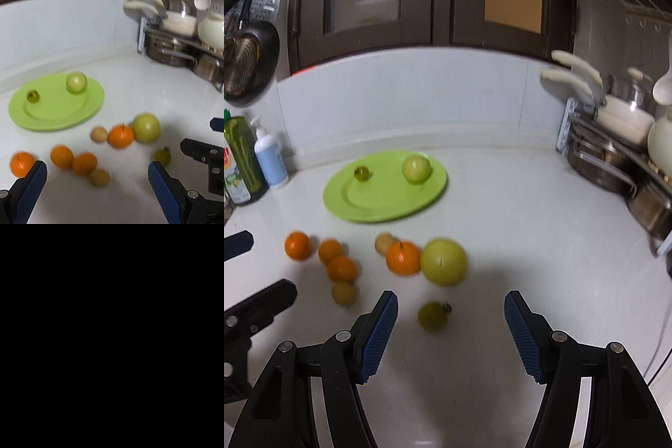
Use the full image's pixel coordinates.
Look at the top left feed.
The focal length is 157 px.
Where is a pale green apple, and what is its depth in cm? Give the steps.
Pixel: (76, 83)
Edge pixels: (66, 82), (87, 82)
Span in the image = 87 − 66 = 21 px
Real span ≈ 5.0 cm
Distance from the camera = focal length × real span / span in the image = 157 × 5.0 / 21 = 37.4 cm
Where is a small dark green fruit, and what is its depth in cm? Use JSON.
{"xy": [33, 96], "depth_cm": 33.2}
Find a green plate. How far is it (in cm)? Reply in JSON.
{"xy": [51, 122], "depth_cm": 28.8}
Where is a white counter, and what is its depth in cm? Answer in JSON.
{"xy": [125, 91], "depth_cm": 39.2}
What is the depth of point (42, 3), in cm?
32.4
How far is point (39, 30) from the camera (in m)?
0.372
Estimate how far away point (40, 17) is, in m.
0.349
